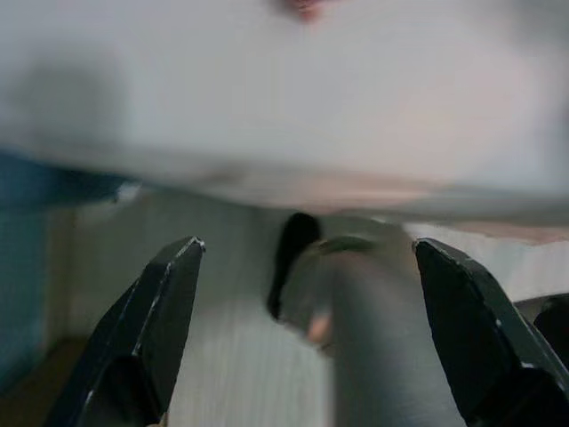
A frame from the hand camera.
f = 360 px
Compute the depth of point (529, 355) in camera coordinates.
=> 64mm
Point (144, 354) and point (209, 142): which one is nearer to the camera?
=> point (144, 354)
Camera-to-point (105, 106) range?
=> 193mm
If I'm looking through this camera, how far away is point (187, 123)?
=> 192mm
